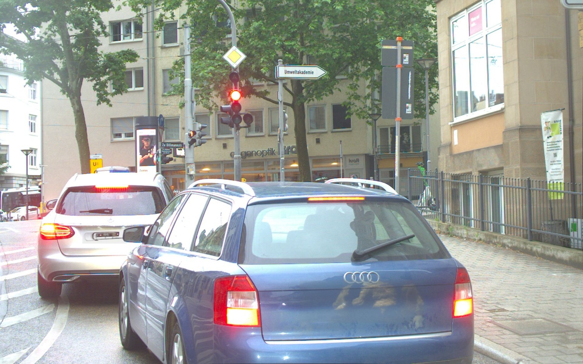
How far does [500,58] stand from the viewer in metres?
21.9

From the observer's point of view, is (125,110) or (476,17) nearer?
(476,17)

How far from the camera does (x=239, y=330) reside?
218 inches

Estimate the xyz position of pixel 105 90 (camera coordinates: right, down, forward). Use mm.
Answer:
(-11447, -5409, 64803)

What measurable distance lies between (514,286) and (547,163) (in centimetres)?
591

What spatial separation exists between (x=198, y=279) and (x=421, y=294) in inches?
52.7

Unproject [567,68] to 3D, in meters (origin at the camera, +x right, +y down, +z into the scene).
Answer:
(4.83, -1.90, 18.11)

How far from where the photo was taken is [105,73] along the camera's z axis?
5319 centimetres

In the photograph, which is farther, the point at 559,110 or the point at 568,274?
the point at 559,110

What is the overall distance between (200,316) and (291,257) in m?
0.67

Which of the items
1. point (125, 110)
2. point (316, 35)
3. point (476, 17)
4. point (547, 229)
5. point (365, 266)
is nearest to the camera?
point (365, 266)

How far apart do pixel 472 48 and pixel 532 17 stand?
11.3 ft

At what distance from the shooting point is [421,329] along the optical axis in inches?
220

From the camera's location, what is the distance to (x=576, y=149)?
18.0 meters

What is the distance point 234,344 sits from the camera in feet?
18.0

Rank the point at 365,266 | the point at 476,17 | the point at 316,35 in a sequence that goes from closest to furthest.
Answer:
the point at 365,266 → the point at 476,17 → the point at 316,35

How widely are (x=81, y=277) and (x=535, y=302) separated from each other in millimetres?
4910

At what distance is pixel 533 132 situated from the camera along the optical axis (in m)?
17.9

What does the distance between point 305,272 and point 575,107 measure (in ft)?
44.7

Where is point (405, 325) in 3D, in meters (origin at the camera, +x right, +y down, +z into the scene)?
(0.62, 0.78, 5.59)

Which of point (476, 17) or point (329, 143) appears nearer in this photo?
point (476, 17)

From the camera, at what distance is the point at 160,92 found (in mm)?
63341

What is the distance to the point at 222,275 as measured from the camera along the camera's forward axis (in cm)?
572
